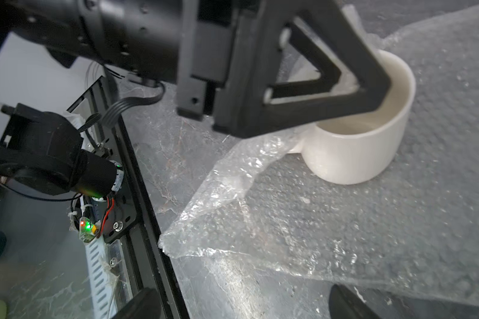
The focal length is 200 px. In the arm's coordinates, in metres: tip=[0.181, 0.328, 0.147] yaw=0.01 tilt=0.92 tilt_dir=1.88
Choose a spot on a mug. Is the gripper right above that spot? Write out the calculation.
Mug: at (362, 153)
Where the gripper would land: (292, 284)
Offset right in the picture ≈ 0.077 m
Offset up in the picture ≈ 0.096 m
Picture right, in the arm's axes = (cos(yaw), sin(yaw)) = (cos(0.01), sin(0.01)) = (1.000, 0.010)
Picture up, in the arm's axes = (-sin(yaw), cos(yaw)) = (-0.010, 1.000)
Move = offset right * picture right + offset up * picture up = 0.077 * (1.000, 0.010) + 0.096 * (-0.010, 1.000) = (0.076, 0.097) m
New position = tip + move = (0.181, 0.328) + (0.076, 0.097) = (0.257, 0.425) m
Distance to move = sqrt(0.076^2 + 0.097^2) = 0.123 m
Lined up (within 0.02 m)? 0.123 >= 0.02, so no
